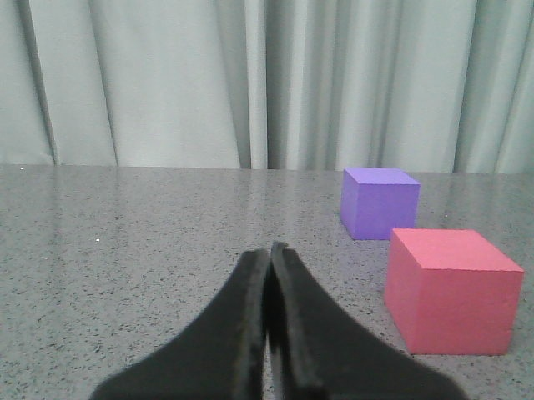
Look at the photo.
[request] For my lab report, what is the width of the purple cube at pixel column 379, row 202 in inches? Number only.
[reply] 3.2
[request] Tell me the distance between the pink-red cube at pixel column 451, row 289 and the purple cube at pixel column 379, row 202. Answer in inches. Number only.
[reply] 6.6
